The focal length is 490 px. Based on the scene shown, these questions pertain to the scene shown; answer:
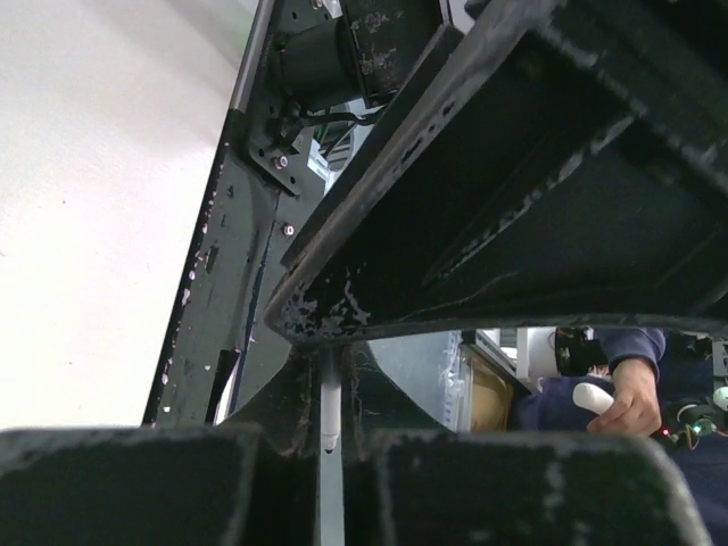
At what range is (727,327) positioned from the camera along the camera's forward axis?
0.302 feet

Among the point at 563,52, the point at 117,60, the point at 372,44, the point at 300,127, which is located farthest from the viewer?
the point at 300,127

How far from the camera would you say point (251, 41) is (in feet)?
1.228

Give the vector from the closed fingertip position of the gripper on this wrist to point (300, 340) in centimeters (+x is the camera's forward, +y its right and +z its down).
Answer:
(-3.8, -0.5, -0.3)

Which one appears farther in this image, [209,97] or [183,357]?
[209,97]

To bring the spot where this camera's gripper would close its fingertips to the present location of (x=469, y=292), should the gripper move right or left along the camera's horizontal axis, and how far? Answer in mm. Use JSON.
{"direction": "right", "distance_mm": 31}

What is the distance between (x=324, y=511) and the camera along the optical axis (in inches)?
3.25

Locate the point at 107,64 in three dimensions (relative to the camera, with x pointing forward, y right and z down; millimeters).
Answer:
(266, -145, -118)

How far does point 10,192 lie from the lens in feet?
0.715

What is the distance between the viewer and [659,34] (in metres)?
0.068

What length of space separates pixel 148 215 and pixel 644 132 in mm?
272

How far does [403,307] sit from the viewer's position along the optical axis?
0.343 feet

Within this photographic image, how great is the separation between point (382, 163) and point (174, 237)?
246mm

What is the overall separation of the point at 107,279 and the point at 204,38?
18.6 centimetres

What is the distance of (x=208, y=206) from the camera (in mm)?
327

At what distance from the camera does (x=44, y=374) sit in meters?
0.226

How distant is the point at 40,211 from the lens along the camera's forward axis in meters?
0.230

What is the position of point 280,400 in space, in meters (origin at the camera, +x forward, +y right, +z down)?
(0.086, -0.015, 0.023)

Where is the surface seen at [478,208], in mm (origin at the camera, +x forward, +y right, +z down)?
(92, 21, -12)

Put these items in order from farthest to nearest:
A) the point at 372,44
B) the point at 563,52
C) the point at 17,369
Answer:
the point at 372,44, the point at 17,369, the point at 563,52

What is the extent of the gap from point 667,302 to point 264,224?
311 mm

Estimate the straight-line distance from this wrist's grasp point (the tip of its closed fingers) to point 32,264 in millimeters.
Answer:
169

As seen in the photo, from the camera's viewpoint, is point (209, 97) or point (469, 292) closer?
point (469, 292)

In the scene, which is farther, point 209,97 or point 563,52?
point 209,97

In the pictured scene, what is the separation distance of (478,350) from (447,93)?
76.7 centimetres

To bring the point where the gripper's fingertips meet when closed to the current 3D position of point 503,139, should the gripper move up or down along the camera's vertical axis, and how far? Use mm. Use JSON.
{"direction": "up", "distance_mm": 41}

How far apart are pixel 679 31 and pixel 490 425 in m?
0.871
